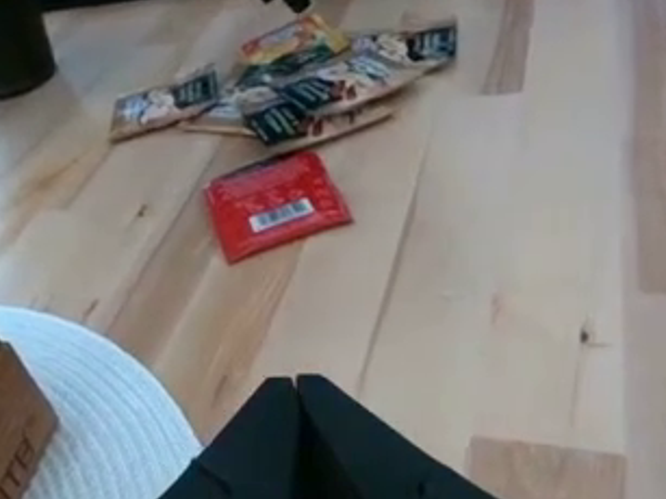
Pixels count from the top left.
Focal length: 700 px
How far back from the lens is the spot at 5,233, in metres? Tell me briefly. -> The spot at 5,233 is at a depth of 0.394 metres.
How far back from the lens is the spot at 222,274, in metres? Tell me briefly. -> The spot at 222,274 is at a depth of 0.330 metres.
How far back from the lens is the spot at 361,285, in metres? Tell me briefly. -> The spot at 361,285 is at a depth of 0.309 metres.
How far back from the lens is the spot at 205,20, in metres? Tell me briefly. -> The spot at 205,20 is at a depth of 0.586 metres.
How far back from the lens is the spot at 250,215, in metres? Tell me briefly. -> The spot at 250,215 is at a depth of 0.355 metres.
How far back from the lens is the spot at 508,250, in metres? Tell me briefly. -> The spot at 508,250 is at a depth of 0.312 metres.
